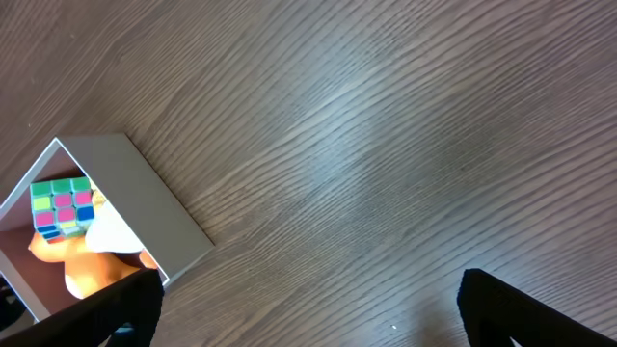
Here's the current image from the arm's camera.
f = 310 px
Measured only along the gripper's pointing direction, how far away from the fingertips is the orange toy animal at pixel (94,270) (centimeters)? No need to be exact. 22 centimeters.
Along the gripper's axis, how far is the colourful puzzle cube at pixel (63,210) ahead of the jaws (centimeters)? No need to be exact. 24 centimeters.
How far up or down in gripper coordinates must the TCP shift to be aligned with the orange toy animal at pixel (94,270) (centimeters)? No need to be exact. Down 19 centimeters.
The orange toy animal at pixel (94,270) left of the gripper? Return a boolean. True
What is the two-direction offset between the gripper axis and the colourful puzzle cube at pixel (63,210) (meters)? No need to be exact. Left 0.29 meters, down 0.12 meters.
